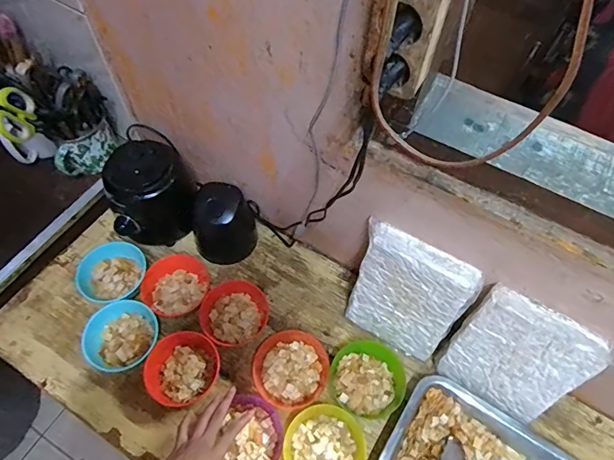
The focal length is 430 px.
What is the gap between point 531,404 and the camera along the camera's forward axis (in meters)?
0.626

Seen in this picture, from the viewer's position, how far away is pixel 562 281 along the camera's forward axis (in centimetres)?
50.1

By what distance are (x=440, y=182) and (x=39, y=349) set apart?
664 millimetres

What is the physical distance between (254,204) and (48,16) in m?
0.445

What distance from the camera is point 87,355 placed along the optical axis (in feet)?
2.141

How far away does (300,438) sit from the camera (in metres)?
0.631

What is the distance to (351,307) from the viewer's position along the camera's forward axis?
716mm

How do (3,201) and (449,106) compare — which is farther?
(3,201)

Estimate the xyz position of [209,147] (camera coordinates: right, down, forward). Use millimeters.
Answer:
(-166, -142, 737)

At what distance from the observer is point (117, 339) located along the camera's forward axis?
0.682 metres

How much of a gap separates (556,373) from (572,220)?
24.0 cm

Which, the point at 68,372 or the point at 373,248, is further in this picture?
the point at 68,372

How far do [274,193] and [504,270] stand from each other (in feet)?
1.246

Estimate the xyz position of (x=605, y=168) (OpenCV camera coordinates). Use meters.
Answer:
(0.319, -0.065, 0.453)

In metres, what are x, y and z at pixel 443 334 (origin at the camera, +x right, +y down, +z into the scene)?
(0.209, 0.160, 0.653)

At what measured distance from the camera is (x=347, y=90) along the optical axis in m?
0.464

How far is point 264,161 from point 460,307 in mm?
368

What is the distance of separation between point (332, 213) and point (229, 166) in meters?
0.219

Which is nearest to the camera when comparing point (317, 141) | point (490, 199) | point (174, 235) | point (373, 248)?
point (490, 199)

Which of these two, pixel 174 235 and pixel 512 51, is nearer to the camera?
pixel 174 235

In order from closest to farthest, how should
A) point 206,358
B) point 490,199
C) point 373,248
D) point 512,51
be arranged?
point 490,199 < point 373,248 < point 206,358 < point 512,51

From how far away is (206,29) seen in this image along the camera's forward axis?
0.516 m

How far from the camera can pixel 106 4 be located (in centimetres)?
58.8
